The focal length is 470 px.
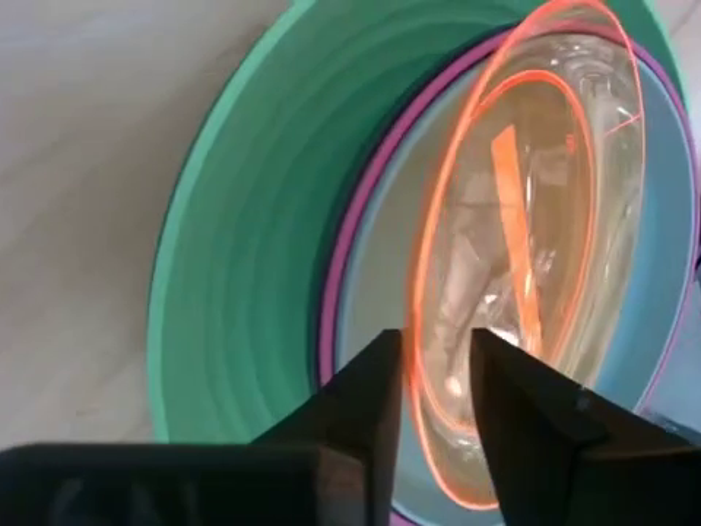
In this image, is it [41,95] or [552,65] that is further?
[552,65]

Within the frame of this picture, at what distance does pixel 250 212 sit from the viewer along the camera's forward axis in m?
0.130

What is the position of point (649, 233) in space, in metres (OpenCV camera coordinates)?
(0.140, -0.014, 0.210)

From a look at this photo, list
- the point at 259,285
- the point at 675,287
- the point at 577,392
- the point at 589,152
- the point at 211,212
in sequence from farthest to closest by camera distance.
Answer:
the point at 675,287
the point at 589,152
the point at 259,285
the point at 211,212
the point at 577,392

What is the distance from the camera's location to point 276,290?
0.142 metres

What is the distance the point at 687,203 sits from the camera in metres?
0.201

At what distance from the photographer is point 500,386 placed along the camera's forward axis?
8.1 cm

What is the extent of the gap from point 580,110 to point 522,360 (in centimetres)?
12.6

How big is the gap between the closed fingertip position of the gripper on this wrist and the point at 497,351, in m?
0.021

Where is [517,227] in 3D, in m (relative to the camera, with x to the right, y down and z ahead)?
(0.066, -0.014, 0.182)

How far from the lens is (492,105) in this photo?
0.152 meters

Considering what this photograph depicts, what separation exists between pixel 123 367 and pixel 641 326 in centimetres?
23.2

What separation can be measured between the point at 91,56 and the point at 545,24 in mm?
134

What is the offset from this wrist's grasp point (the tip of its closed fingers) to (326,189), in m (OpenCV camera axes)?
(-0.026, -0.041, 0.034)

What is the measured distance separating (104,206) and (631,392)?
240 millimetres

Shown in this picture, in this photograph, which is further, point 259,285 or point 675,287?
point 675,287

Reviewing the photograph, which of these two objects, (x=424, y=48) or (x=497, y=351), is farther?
(x=424, y=48)

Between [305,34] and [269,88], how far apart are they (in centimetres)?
1.6

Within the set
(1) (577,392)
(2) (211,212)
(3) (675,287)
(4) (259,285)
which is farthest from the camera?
(3) (675,287)

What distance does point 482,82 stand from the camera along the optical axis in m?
0.139

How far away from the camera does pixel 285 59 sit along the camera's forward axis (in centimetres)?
11.4

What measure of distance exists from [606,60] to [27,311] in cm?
20.3

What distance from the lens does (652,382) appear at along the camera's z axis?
22.3 cm

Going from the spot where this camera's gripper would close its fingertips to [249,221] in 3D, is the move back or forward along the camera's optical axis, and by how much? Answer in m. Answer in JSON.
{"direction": "forward", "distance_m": 0.023}

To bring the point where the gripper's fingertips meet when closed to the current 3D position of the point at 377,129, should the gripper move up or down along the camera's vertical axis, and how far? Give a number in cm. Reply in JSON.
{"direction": "up", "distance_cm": 5.6}

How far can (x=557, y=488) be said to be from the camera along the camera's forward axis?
0.199 ft

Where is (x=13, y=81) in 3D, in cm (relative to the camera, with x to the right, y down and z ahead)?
(-8.6, -4.6, 12.7)
